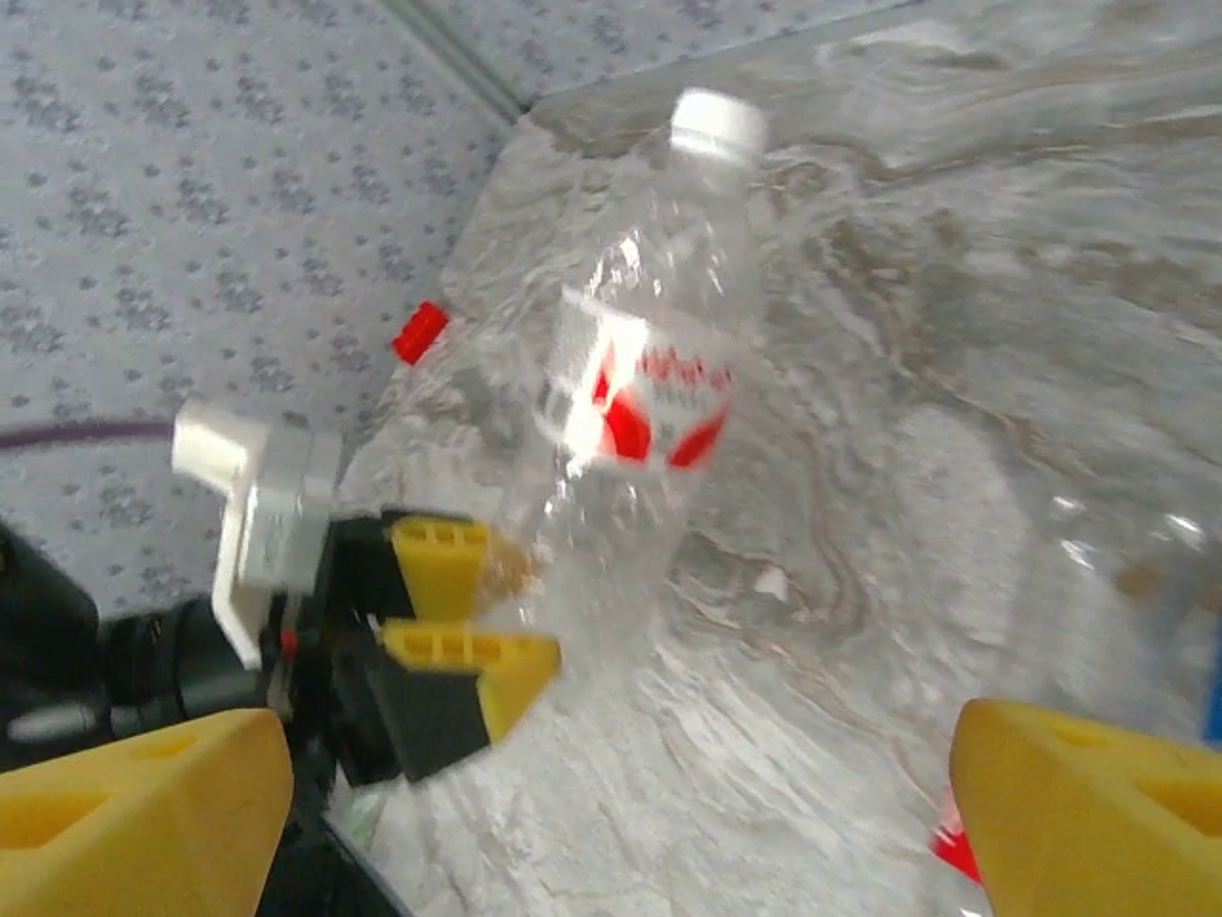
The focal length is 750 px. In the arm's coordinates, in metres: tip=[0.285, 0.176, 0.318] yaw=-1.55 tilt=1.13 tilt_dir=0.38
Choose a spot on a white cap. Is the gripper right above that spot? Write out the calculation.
White cap: pixel (711, 123)
Spot straight below the gripper: (1076, 860)
Error right in the picture: about -0.001 m
Error up in the picture: about 0.194 m
Picture right, in the arm's axes = (cos(yaw), sin(yaw)) = (cos(-1.55), sin(-1.55)) = (0.021, -1.000)
Picture up, in the arm's axes = (-sin(yaw), cos(yaw)) = (1.000, 0.021)
Move = error right * picture right + error up * picture up = -0.001 * (0.021, -1.000) + 0.194 * (1.000, 0.021) = (0.194, 0.005) m
Target = tip + move = (0.285, 0.176) + (0.194, 0.005) = (0.479, 0.181) m
Length of the move = sqrt(0.194^2 + 0.005^2) = 0.194 m
Lined up (within 0.02 m)? 0.194 >= 0.02, so no
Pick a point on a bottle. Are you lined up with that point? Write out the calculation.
Bottle: pixel (663, 304)
Spot straight below the gripper: (1076, 860)
Error right in the picture: about -0.033 m
Error up in the picture: about 0.147 m
Picture right, in the arm's axes = (cos(yaw), sin(yaw)) = (cos(-1.55), sin(-1.55)) = (0.021, -1.000)
Picture up, in the arm's axes = (-sin(yaw), cos(yaw)) = (1.000, 0.021)
Move = error right * picture right + error up * picture up = -0.033 * (0.021, -1.000) + 0.147 * (1.000, 0.021) = (0.146, 0.036) m
Target = tip + move = (0.285, 0.176) + (0.146, 0.036) = (0.431, 0.212) m
Length of the move = sqrt(0.146^2 + 0.036^2) = 0.150 m
Lined up (within 0.02 m)? 0.150 >= 0.02, so no
